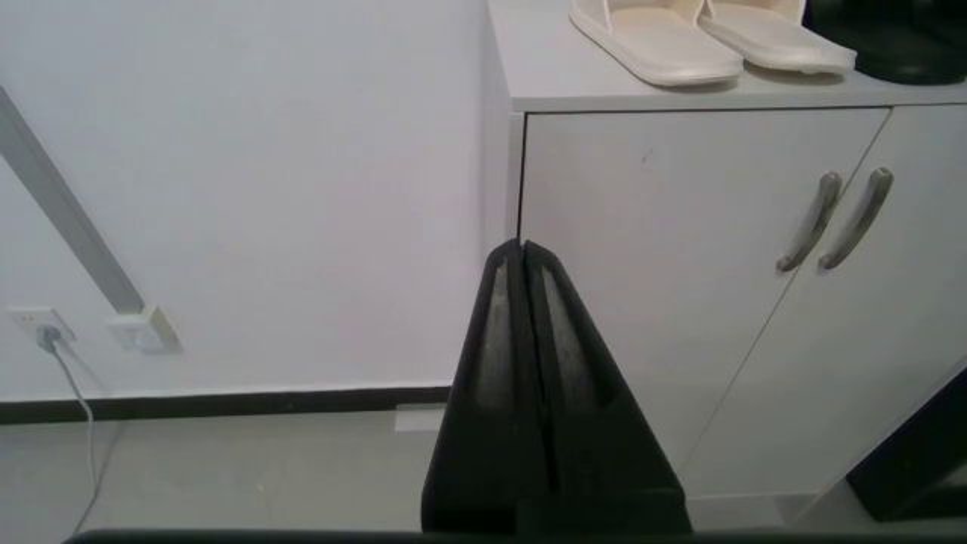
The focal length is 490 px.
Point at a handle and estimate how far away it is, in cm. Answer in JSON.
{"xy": [831, 183], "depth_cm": 32.5}
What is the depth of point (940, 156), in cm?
33.3
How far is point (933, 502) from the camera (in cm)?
70.5
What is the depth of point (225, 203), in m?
0.598
